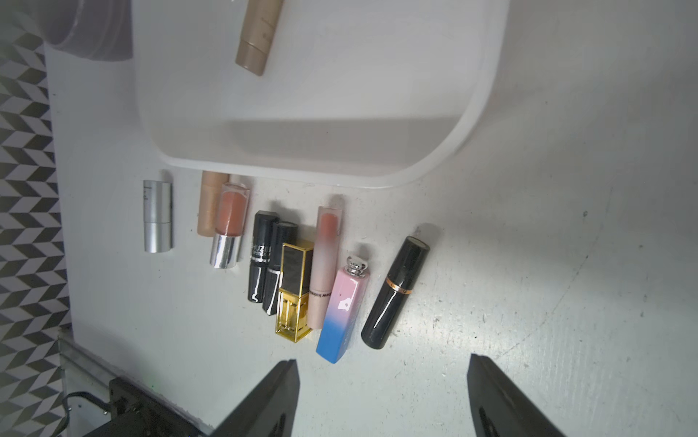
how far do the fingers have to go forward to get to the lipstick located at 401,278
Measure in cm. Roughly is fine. about 7 centimeters
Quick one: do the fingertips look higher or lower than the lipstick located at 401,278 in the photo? lower
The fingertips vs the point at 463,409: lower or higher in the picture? higher
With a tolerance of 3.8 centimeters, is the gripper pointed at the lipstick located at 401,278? yes
